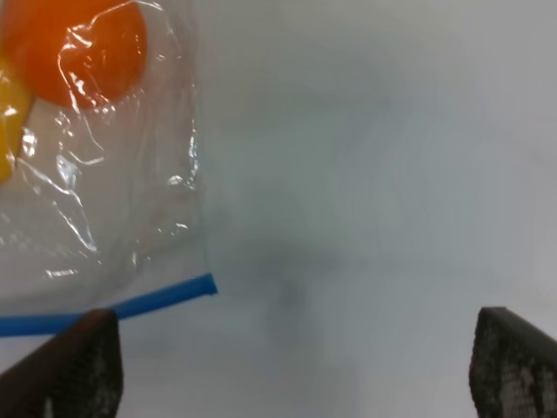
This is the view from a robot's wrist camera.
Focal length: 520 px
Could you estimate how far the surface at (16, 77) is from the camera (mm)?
303 millimetres
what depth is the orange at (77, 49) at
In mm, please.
292 millimetres
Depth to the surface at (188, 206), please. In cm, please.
29.1 centimetres
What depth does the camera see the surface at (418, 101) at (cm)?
28.5 centimetres
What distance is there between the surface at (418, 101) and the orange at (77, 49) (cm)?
18.9 centimetres
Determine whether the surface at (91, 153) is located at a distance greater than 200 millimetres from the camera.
Yes
